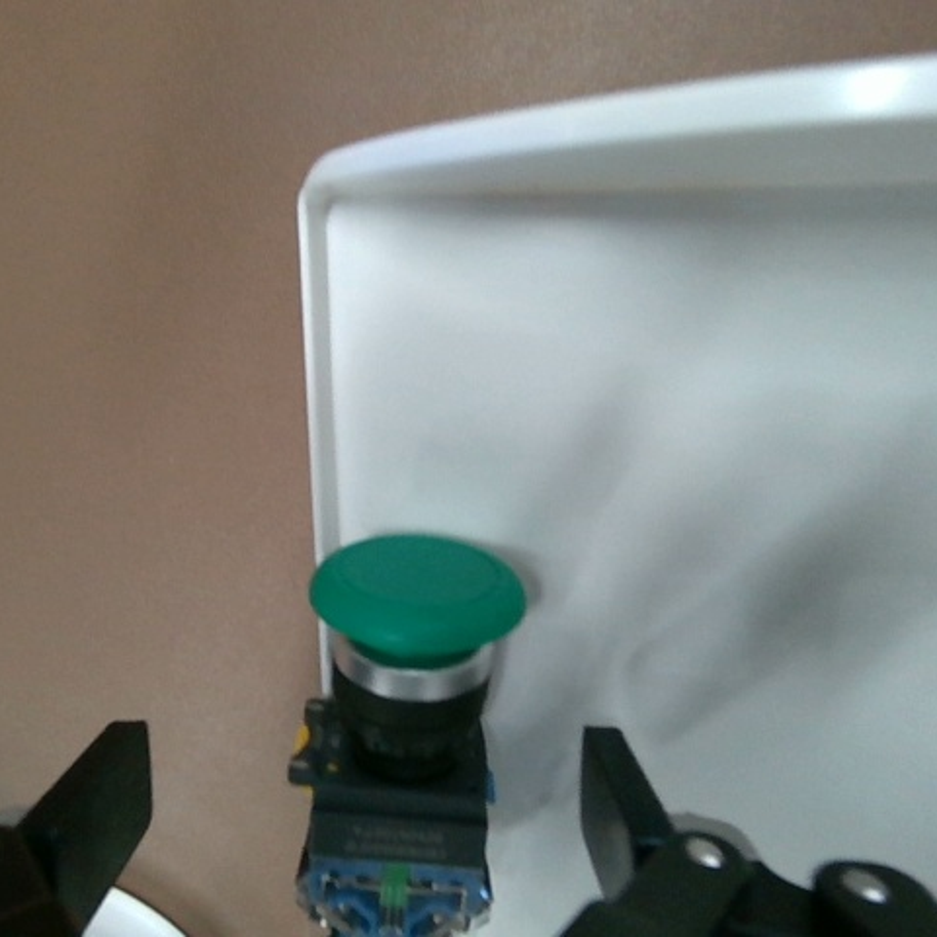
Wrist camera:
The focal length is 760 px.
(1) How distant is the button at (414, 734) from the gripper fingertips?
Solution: Roughly 10 mm.
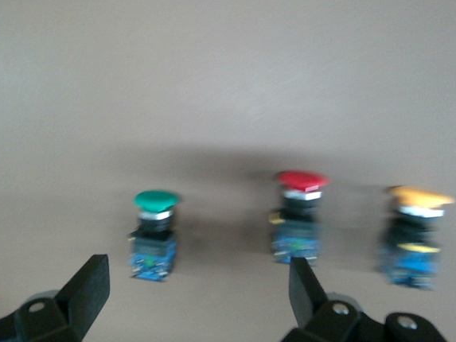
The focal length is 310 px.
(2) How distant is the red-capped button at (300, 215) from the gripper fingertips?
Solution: Roughly 131 mm.
